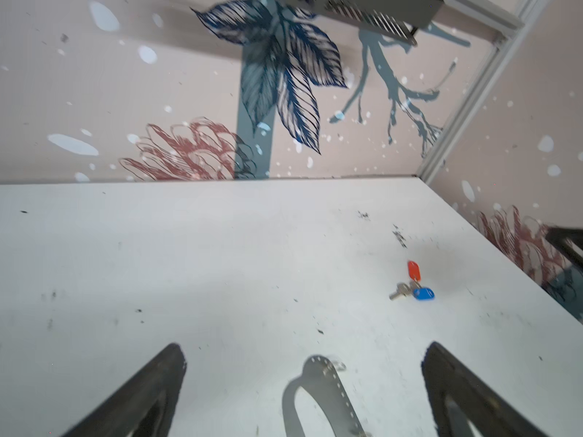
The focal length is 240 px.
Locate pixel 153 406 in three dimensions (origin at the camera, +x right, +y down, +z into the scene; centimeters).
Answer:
(-4.3, 5.5, 8.0)

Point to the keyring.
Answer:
[423,294]

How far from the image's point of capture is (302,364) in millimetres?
317

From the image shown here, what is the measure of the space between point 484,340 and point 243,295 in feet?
1.330

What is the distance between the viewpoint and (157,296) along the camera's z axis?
339 millimetres

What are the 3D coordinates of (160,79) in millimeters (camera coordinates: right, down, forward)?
(-227, -226, 432)

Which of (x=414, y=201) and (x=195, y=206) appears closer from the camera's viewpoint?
(x=195, y=206)

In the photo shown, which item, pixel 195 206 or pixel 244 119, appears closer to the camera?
pixel 195 206

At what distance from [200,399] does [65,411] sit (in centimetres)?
11.8

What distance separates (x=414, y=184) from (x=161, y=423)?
825mm

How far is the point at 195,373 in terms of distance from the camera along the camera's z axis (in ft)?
0.939

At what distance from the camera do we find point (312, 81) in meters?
0.531

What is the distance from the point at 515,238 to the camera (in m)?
0.631

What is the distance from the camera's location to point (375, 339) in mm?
364

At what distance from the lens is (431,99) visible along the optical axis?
0.668 m

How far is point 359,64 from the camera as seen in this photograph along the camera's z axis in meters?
0.542

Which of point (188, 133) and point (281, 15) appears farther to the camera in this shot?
point (188, 133)

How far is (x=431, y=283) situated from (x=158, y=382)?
1.666 ft
